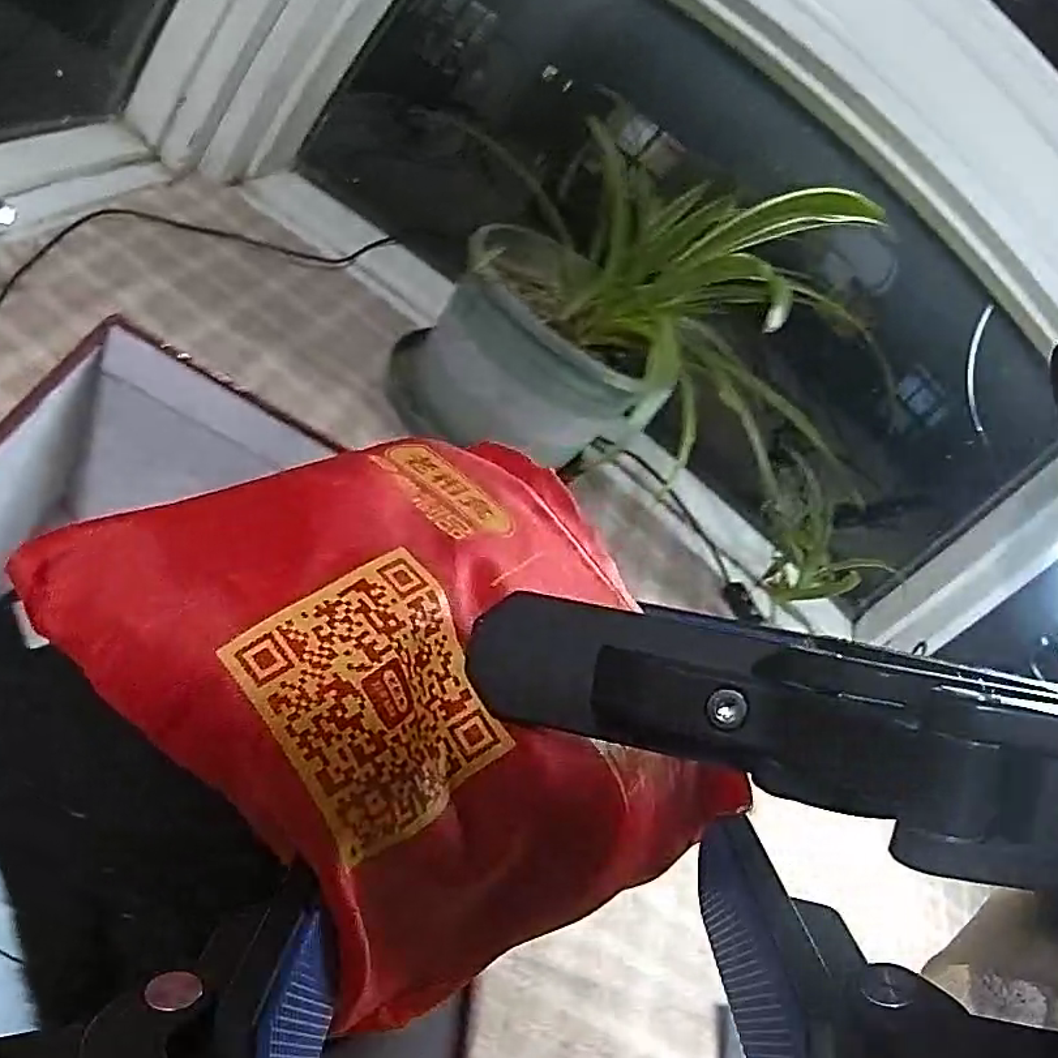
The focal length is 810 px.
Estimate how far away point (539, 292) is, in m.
0.499
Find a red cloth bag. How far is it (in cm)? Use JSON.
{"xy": [279, 626], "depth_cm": 10.3}
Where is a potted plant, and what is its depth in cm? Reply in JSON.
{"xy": [562, 345], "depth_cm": 41.5}
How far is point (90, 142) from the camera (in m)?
0.426
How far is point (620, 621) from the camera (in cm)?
11.2
